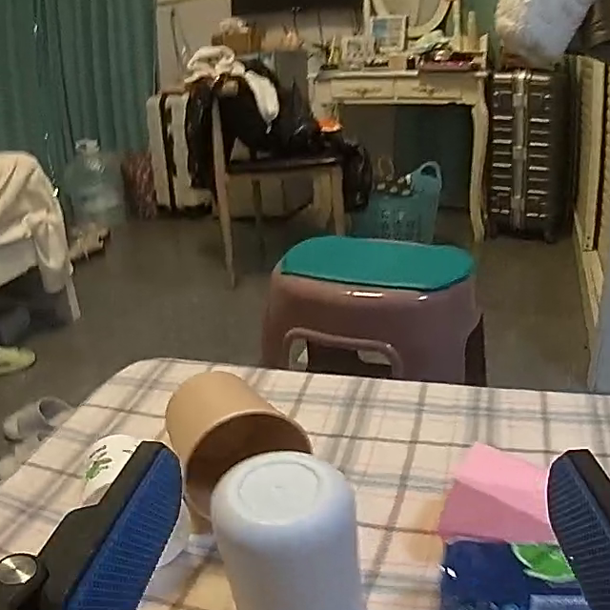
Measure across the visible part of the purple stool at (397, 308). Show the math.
Actual span ≈ 33.4 cm
Endpoints: (268, 298), (482, 316)
Span in pixels = √((482 − 268)² + (316 − 298)²) = 215 px
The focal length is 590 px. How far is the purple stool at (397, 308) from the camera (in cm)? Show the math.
Depth = focal length × actual span ÷ span in pixels = 590 × 33.4 ÷ 215 = 91.7 cm
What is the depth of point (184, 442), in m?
0.346
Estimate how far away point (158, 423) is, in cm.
47.1
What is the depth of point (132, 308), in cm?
191.9
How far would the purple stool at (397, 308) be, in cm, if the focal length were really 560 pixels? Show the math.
Depth = focal length × actual span ÷ span in pixels = 560 × 33.4 ÷ 215 = 87.0 cm
